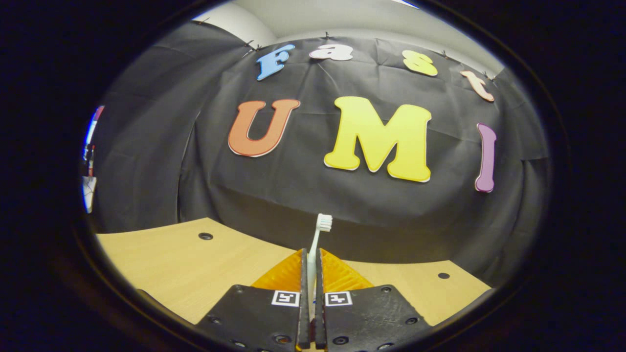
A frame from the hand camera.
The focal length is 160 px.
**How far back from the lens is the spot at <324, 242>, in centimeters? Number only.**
50.1

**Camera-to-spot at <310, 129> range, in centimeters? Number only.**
55.9

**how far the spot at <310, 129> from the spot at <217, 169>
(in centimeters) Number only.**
45.9

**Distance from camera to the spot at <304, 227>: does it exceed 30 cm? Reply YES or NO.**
YES

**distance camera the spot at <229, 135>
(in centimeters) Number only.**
63.3

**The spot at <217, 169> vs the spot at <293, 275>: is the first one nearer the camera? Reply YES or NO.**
NO

